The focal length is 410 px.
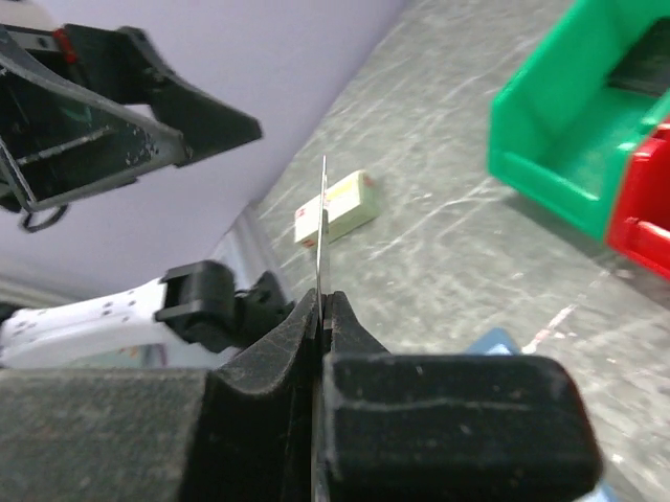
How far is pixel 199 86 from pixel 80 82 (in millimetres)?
388

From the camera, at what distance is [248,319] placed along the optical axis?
472 millimetres

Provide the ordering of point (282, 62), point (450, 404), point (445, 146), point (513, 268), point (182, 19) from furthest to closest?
1. point (282, 62)
2. point (182, 19)
3. point (445, 146)
4. point (513, 268)
5. point (450, 404)

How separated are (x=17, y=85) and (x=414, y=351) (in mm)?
336

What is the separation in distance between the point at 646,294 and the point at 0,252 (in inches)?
32.16

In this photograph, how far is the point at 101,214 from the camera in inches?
25.86

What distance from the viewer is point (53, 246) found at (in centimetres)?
65.7

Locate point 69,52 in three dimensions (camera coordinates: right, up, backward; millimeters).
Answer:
(-165, 118, -246)

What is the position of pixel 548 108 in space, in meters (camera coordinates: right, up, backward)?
(0.168, 0.114, -0.333)

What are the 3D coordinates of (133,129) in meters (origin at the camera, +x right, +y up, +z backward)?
(-0.101, 0.057, -0.197)

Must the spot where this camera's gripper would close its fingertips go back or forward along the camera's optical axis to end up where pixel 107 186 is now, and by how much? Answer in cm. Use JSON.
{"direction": "forward", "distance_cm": 5.9}

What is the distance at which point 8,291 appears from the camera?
0.633 meters

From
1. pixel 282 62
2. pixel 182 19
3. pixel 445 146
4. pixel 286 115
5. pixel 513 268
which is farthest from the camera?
pixel 286 115

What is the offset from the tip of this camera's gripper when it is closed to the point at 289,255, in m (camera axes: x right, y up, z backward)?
(-0.074, 0.006, -0.443)

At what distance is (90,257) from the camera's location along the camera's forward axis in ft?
2.267

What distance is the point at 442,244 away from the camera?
1.326 feet

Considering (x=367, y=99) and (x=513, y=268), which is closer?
(x=513, y=268)

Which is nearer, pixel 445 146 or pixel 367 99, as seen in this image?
pixel 445 146

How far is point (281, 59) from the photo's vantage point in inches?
24.80

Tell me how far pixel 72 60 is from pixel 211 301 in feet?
0.831

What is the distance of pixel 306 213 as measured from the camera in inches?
21.23

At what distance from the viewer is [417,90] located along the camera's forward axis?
0.529 m

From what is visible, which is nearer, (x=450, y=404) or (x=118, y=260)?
(x=450, y=404)

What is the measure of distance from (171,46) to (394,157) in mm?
351

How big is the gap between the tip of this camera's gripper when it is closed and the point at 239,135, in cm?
17.8

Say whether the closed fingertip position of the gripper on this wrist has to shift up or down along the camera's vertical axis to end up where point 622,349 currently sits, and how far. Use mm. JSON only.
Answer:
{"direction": "down", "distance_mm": 49}

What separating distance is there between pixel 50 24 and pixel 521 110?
329mm
